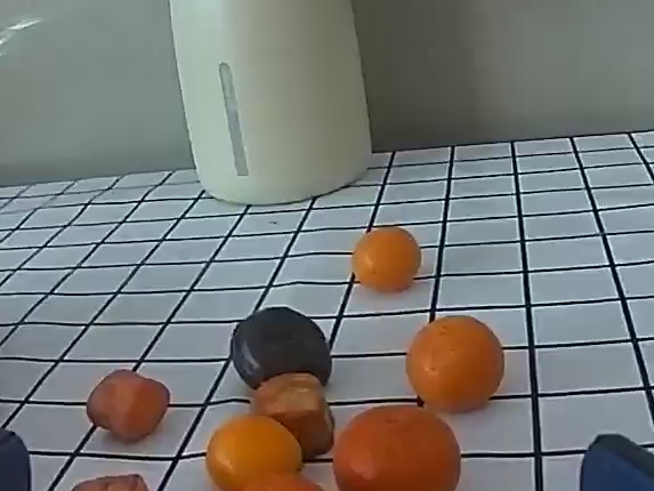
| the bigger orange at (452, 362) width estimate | 3.8 cm |
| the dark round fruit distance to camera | 36.4 cm |
